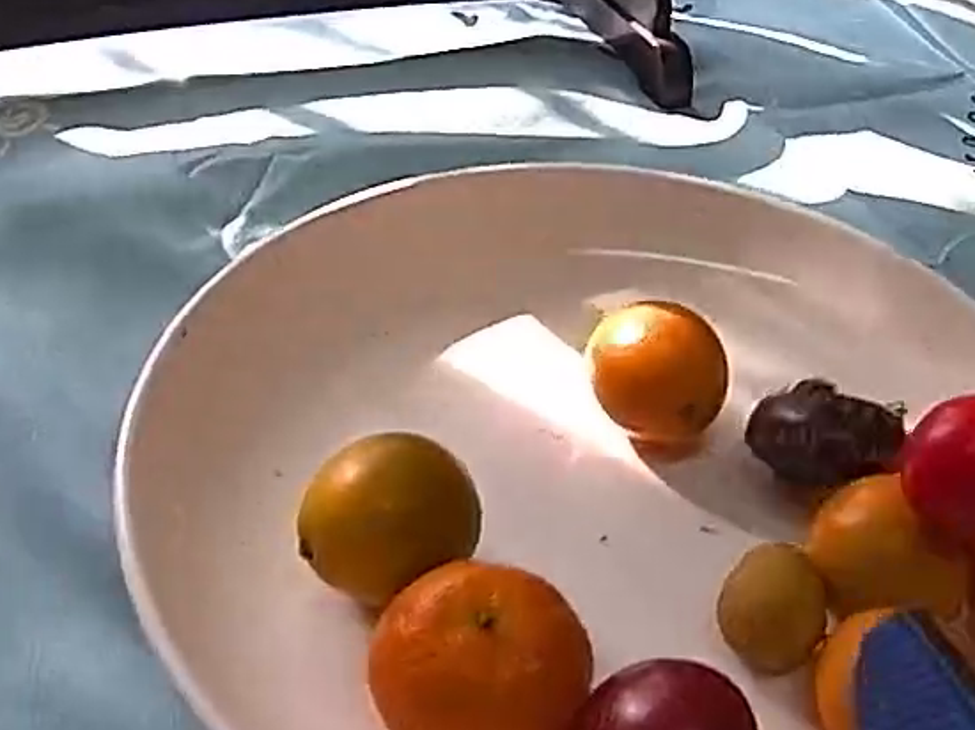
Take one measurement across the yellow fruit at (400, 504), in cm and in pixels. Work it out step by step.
Physical size ≈ 4.0 cm
Edge pixels: (305, 561), (462, 468)
Apparent size = √((462 − 305)² + (561 − 468)²) = 182 px
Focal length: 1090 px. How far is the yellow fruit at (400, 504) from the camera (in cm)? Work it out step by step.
Distance = focal length × physical size / apparent size = 1090 × 4.0 / 182 = 24.0 cm
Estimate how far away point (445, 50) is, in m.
0.493
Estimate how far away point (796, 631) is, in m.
0.223
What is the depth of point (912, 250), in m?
0.369
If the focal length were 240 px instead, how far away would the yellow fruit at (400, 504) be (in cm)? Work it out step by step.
Distance = focal length × physical size / apparent size = 240 × 4.0 / 182 = 5.3 cm
